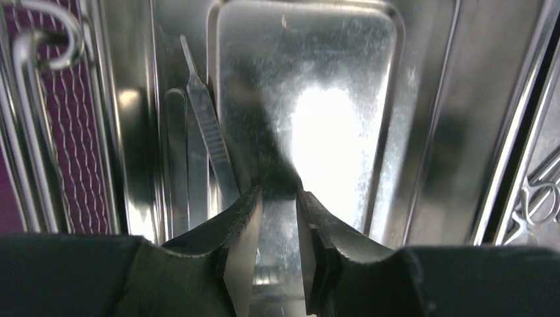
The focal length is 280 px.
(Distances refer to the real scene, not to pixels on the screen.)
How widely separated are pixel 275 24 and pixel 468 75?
98mm

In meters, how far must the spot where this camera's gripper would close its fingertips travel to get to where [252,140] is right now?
0.032

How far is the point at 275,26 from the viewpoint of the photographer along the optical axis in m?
0.132

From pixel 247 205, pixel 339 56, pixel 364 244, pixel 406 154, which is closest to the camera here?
pixel 364 244

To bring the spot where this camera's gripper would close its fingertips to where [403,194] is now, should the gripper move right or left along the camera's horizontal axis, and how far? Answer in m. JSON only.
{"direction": "right", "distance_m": 0.077}

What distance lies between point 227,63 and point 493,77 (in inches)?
4.78

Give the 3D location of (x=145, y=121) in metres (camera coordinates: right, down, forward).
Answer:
(-0.063, -0.019, 0.132)

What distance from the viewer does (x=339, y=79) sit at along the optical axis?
0.144m

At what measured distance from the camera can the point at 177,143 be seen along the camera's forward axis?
146mm

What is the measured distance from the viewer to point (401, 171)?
0.555ft

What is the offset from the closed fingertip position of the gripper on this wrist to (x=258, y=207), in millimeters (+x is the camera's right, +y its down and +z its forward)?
(-9, 4, -7)

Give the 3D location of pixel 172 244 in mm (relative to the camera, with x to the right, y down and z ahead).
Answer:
(-30, 22, 77)

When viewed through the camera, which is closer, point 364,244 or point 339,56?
point 364,244

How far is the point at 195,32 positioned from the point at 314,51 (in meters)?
0.057

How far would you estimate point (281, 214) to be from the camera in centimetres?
16.8

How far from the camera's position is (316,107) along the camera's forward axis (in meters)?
0.148

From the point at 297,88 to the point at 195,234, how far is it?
0.089 m

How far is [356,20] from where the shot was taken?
0.445ft

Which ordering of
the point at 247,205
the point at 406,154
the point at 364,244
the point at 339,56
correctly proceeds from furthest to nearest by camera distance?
the point at 406,154 > the point at 339,56 > the point at 247,205 > the point at 364,244

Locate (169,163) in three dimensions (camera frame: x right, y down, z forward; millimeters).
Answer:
(-59, 1, 149)

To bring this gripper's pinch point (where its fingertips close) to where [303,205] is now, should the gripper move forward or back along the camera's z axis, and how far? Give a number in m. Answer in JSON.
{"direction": "back", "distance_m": 0.029}

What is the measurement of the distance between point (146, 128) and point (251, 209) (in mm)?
64

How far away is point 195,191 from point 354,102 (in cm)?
9.9

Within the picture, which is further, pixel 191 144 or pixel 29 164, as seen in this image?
pixel 191 144

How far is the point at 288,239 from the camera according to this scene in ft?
0.572

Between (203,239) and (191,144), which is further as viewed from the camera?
(191,144)

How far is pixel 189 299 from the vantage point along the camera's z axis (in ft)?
0.170
